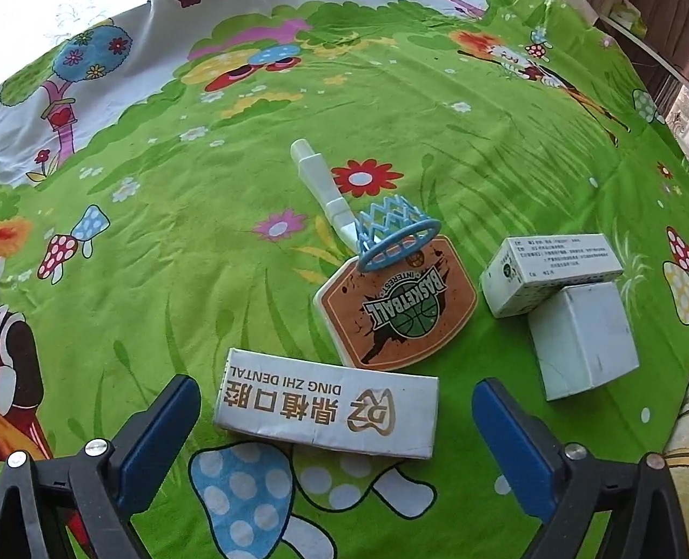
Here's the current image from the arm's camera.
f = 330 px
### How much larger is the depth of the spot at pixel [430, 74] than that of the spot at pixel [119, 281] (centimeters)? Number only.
12

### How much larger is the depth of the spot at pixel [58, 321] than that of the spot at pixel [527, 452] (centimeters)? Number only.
6

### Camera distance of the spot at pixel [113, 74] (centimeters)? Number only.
25

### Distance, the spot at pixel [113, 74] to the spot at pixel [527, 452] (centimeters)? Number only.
44

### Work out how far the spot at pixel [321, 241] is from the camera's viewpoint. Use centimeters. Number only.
16

